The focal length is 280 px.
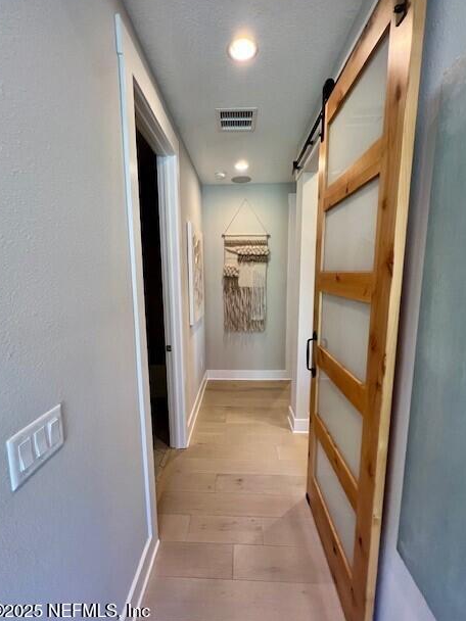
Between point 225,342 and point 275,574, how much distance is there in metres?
2.58

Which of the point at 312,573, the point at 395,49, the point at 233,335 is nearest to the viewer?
the point at 395,49

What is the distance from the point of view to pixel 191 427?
8.50 ft

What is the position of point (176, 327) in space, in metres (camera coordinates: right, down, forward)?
(-0.44, 0.13, 2.17)

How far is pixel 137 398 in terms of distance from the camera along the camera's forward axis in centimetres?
129

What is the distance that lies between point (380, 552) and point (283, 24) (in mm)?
2192

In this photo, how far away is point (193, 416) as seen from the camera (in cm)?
274

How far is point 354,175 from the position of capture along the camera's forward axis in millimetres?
1127

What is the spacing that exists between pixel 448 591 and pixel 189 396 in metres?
2.12

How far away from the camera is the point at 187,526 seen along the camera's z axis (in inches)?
64.6

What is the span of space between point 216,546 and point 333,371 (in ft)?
3.82

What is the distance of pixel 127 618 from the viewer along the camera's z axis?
111 centimetres

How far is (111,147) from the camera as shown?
1049mm

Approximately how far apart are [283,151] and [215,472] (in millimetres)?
2713

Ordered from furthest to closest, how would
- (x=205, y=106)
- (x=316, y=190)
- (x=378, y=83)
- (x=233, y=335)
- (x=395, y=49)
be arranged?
(x=233, y=335)
(x=316, y=190)
(x=205, y=106)
(x=378, y=83)
(x=395, y=49)

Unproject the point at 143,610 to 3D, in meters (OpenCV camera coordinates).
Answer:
(-0.39, 1.31, 1.21)

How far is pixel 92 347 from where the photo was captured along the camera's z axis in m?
0.90

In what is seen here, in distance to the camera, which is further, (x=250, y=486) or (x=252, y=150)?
(x=252, y=150)

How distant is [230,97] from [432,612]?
239 cm

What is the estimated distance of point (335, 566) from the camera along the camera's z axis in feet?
4.31

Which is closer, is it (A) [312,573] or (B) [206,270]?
(A) [312,573]

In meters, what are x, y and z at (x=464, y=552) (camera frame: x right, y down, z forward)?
(0.53, 0.55, 0.64)
